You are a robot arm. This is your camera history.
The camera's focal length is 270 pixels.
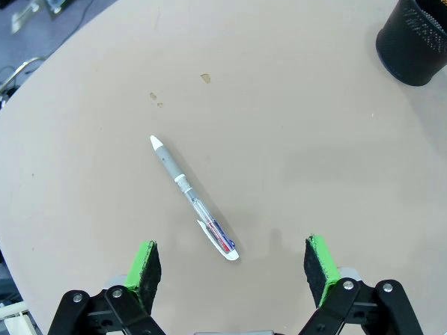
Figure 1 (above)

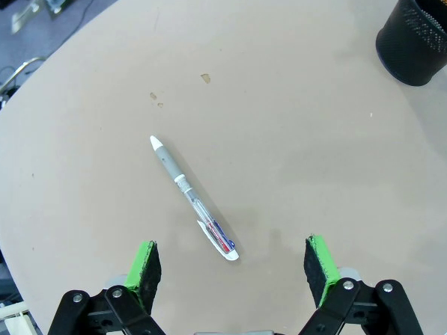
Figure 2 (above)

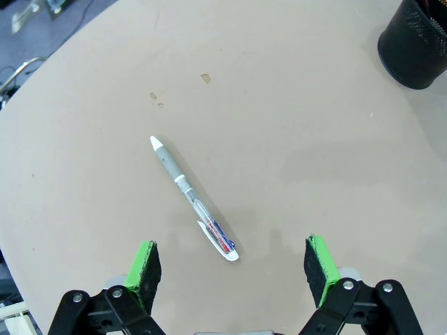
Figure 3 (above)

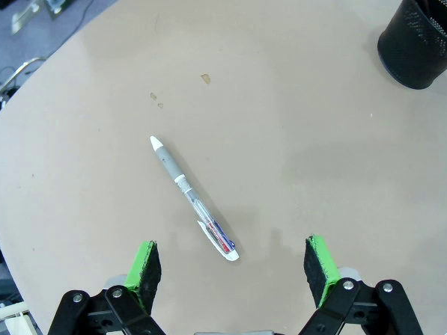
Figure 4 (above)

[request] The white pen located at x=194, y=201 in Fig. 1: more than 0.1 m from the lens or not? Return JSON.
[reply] {"answer": true}
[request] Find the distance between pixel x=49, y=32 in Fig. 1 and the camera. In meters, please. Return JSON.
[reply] {"answer_m": 1.412}
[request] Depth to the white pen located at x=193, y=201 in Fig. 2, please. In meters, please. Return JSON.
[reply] {"answer_m": 0.243}
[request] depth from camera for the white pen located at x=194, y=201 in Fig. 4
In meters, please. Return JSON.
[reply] {"answer_m": 0.243}
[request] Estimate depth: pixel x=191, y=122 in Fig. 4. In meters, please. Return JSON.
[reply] {"answer_m": 0.260}
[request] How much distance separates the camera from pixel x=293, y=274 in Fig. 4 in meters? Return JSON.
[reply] {"answer_m": 0.229}
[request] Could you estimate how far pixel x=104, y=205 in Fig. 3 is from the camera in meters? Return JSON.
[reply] {"answer_m": 0.263}
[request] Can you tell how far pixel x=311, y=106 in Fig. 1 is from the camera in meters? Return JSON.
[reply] {"answer_m": 0.246}
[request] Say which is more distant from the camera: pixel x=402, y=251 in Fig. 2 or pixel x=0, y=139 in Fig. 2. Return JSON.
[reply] {"answer": "pixel x=0, y=139 in Fig. 2"}
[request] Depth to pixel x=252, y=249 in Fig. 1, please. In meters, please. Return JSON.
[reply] {"answer_m": 0.237}
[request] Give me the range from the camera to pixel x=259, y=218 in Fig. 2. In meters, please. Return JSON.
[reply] {"answer_m": 0.240}
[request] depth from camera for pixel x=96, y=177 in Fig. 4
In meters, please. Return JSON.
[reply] {"answer_m": 0.268}
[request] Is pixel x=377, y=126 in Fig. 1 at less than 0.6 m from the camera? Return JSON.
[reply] {"answer": true}
